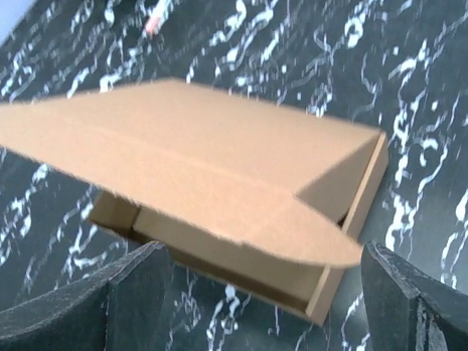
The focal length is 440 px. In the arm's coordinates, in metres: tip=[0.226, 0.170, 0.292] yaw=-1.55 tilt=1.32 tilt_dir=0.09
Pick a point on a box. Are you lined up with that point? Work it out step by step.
Box: at (238, 179)
Where the gripper would land if lowered straight down: (356, 346)
Gap right in the image: about -0.045 m
Gap up in the image: about 0.081 m
Image right, in the arm's axes = (cos(yaw), sin(yaw)) = (cos(-1.55), sin(-1.55)) = (0.021, -1.000)
Image up, in the arm's axes = (-sin(yaw), cos(yaw)) = (1.000, 0.021)
Move = gap right * image right + gap up * image up = -0.045 * (0.021, -1.000) + 0.081 * (1.000, 0.021) = (0.080, 0.047) m
Goal = tip + move = (0.226, 0.170) + (0.080, 0.047) = (0.306, 0.217) m
Length of the move = sqrt(0.080^2 + 0.047^2) = 0.093 m
Lined up (within 0.02 m)? 0.093 >= 0.02, so no
